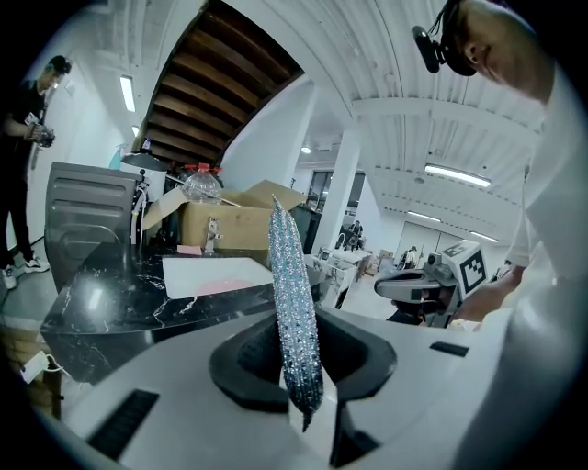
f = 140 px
Query: distance camera the point at <396, 202>
Reply in plain English.
Result: The depth is 4.0 metres.
Query: Could you work out the distance between the scrubber at <292, 313> and the point at <415, 164>? Reply in plain English.
Result: Looks like 3.4 metres.
Query: Depth to the point at <415, 164>, please. Reply in plain English.
Result: Roughly 2.0 metres.
Query: Guess how far the point at <251, 133> is from the lens. Reply in plain English.
Result: Maybe 1.7 metres.
Query: Let me know the depth of the point at <185, 221>. Reply in plain English.
Result: The depth is 0.6 metres.
Query: What's the range from the camera to the point at <349, 283>? Reply in plain English.
Result: That's 1.4 metres.
